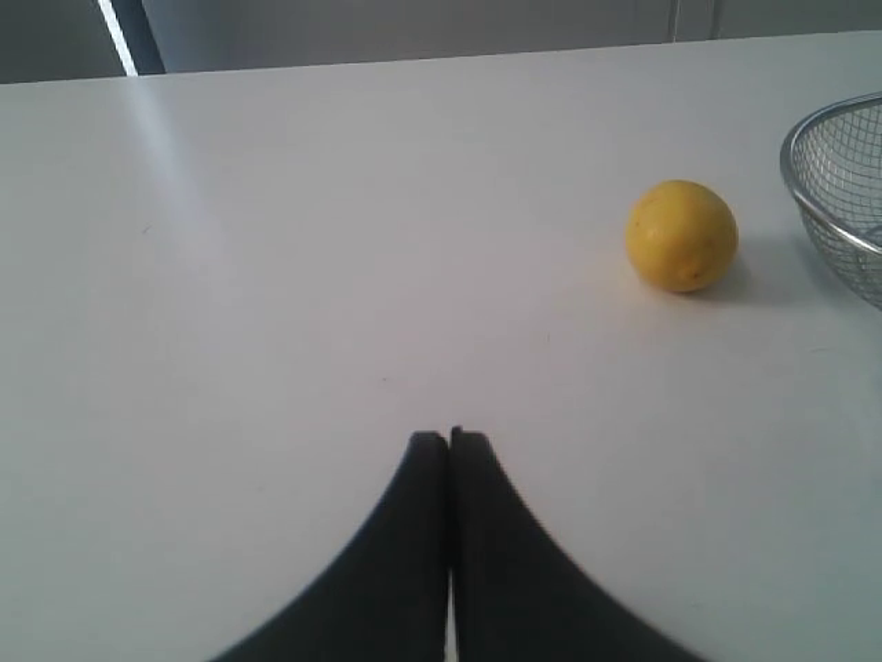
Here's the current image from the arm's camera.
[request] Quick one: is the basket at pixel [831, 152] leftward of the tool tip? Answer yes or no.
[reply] no
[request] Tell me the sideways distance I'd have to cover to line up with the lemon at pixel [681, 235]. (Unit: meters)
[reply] right 0.120
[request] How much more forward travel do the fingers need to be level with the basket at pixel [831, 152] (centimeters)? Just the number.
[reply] 30.0
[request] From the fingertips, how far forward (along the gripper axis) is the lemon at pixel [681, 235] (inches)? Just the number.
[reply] 9.1
